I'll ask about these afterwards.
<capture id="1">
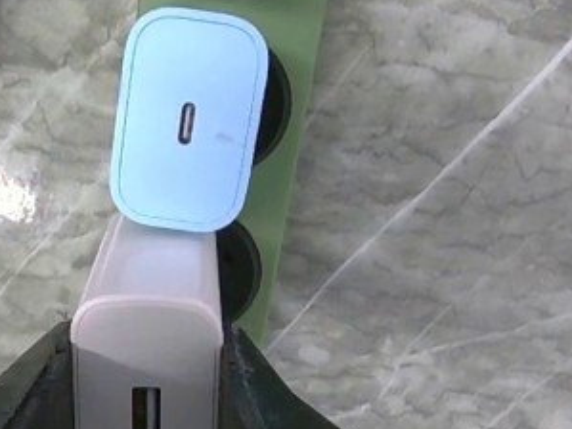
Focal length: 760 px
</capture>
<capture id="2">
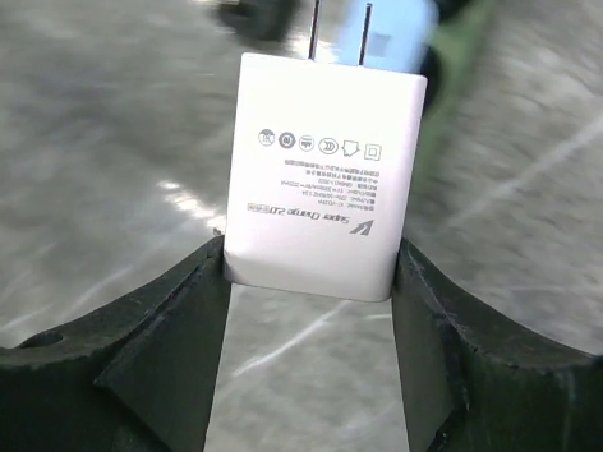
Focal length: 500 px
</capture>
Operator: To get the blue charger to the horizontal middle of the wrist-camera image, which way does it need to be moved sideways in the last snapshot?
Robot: left
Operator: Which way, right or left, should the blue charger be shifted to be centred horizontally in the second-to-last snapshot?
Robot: right
